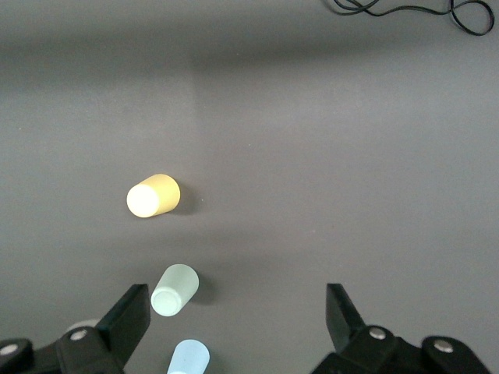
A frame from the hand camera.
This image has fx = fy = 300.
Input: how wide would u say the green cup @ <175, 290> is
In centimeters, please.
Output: I'd put it at 6.6 centimeters.
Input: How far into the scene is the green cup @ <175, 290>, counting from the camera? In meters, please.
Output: About 0.525 meters.
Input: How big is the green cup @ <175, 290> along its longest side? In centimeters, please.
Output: It's 10.6 centimeters long.
